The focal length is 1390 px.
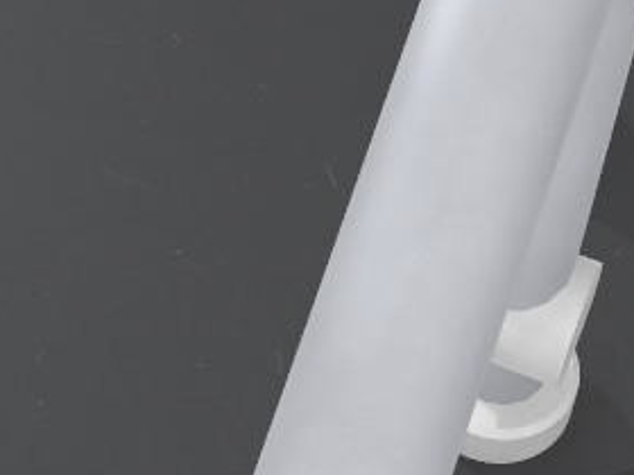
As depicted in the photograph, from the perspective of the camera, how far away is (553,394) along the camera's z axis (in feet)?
2.370

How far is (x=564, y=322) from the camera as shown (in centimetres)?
64.5

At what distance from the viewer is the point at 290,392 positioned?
14.33 inches

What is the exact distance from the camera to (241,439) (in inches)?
29.48

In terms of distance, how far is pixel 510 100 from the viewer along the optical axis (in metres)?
0.350

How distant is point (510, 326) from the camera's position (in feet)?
2.143

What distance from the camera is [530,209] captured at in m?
0.360

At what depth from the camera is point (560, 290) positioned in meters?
0.648
